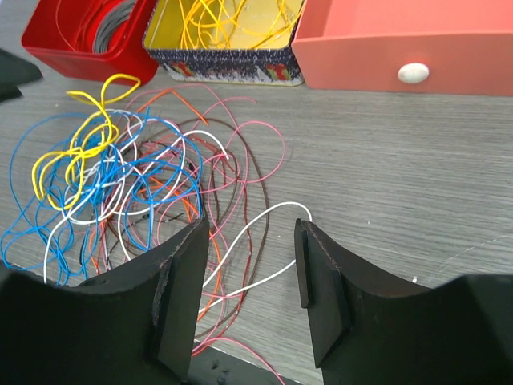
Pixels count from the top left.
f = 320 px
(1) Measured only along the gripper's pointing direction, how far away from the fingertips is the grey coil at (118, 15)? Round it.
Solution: about 38 cm
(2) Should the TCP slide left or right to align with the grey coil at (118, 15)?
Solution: left
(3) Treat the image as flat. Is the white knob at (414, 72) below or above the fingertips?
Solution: above
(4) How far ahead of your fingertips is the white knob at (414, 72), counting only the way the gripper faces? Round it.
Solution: about 14 cm
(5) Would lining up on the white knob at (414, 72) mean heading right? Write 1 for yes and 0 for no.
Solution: 1
